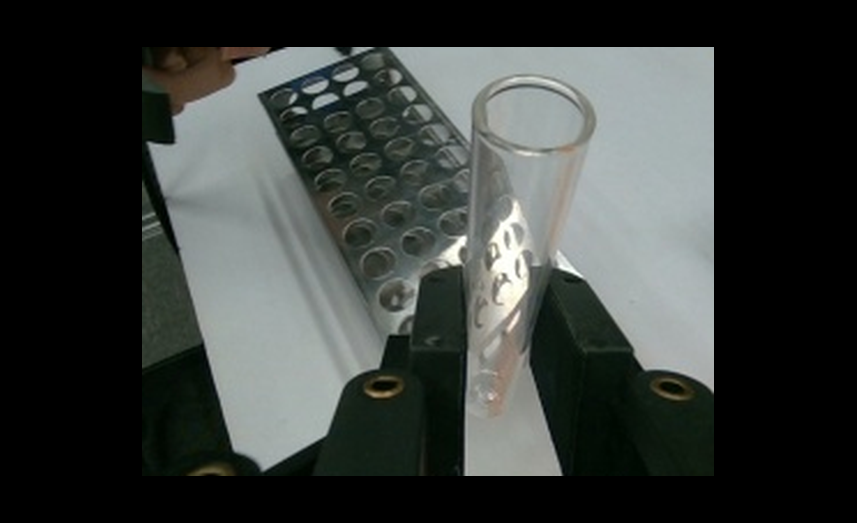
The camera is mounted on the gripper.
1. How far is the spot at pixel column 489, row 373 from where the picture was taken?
The spot at pixel column 489, row 373 sits about 0.104 m away.
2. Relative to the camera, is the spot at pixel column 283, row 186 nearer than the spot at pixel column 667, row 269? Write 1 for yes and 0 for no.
0
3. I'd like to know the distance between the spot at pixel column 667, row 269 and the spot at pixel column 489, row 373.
I get 0.268 m.
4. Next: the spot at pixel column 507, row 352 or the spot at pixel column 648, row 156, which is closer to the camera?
The spot at pixel column 507, row 352, by the look of it.
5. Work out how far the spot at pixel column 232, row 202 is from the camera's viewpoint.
The depth is 0.405 m.
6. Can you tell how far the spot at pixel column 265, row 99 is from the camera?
The depth is 0.357 m.
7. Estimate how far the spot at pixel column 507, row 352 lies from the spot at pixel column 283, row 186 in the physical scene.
Close to 0.347 m.
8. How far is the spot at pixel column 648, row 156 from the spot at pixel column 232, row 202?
Straight line: 0.329 m.
